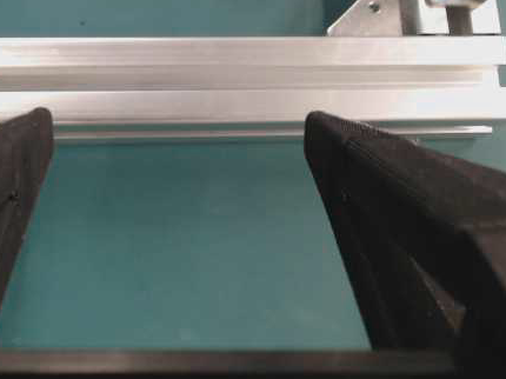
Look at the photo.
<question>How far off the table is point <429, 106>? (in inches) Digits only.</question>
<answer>1.1</answer>
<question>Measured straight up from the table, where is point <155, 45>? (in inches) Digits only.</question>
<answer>1.2</answer>
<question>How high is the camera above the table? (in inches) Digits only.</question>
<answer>10.2</answer>
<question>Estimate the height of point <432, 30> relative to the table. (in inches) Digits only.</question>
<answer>1.2</answer>
